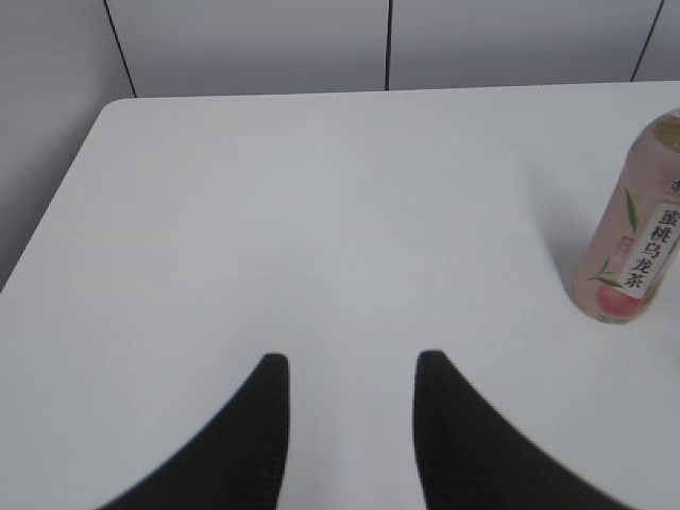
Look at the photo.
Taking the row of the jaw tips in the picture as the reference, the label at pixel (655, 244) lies above it.
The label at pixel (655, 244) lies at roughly 38 cm from the camera.
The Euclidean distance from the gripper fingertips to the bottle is 35 cm.
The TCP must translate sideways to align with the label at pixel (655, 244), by 22 cm to the right.
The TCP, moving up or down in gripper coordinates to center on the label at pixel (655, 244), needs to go 7 cm down.
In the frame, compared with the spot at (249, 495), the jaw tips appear higher.
